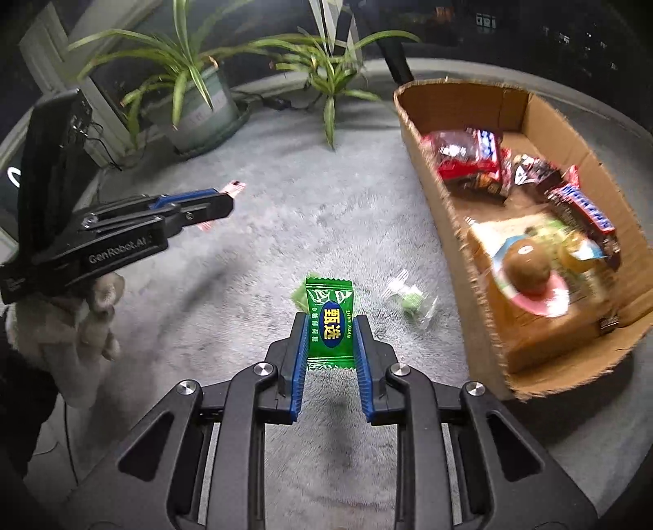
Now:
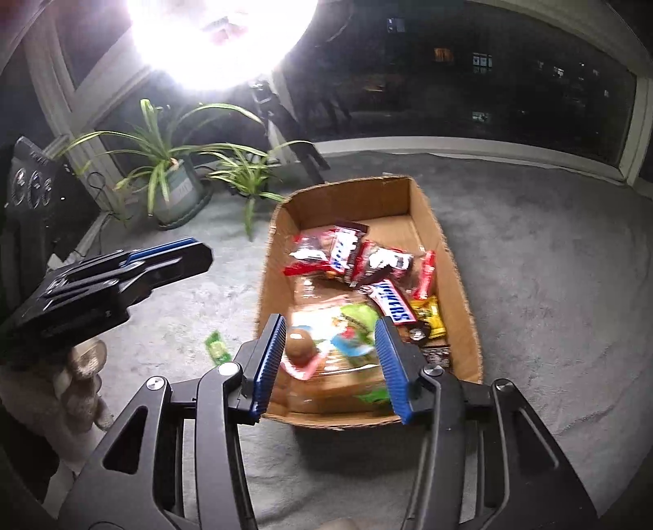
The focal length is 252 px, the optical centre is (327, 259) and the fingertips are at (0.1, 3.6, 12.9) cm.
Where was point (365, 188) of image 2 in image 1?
[485, 94]
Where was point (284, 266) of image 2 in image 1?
[436, 164]
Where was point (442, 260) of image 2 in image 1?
[592, 174]
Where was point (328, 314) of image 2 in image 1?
[524, 225]
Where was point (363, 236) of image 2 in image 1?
[500, 142]
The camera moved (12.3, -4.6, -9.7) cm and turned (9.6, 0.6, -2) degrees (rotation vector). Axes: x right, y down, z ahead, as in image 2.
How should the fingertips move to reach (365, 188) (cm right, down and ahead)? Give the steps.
Match in image 1: (485, 94)
Lens distortion: too large to triangulate
Depth: about 31.0 cm
Right of the camera: about 4.7 cm
Down from the camera: about -9.0 cm
Offset = (right, down, depth) - fingertips = (4.7, -9.0, 31.0) - (0.1, 3.6, 12.9) = (4.6, -12.6, 18.1) cm
Between the fingers? no
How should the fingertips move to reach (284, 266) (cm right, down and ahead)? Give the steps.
Match in image 1: (436, 164)
Lens distortion: large, but it mostly cancels out here
Corrected for the turn = (436, 164) rotated by (-9.6, -0.6, 2) degrees = (430, 214)
Disparity in x = 430 - 284 = 146 px
Pixels from centre = 430 - 327 = 103 px
Depth = (focal length * move right - pixels from centre * move ahead) / disparity = (252 * 12.3 - 103 * (-9.7)) / 146 = (3099.6 - (-999.1)) / 146 = 4098.7 / 146 = 28.1 cm
Right of the camera = (x - centre x) * depth / focal length = (284 - 327) * 28.1 / 252 = -4.8 cm
Down from the camera = (y - centre y) * depth / focal length = (266 - 259) * 28.1 / 252 = 0.8 cm
Offset = (right, down, depth) - fingertips = (-4.8, 0.8, 28.1) - (0.1, 3.6, 12.9) = (-4.9, -2.8, 15.2) cm
Between the fingers? no
